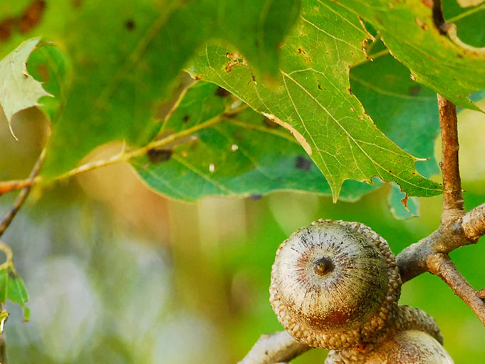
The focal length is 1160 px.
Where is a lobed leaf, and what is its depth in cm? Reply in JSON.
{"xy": [320, 95], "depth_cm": 15.6}
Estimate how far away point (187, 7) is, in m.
0.13
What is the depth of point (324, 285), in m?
0.16
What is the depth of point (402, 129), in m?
0.19
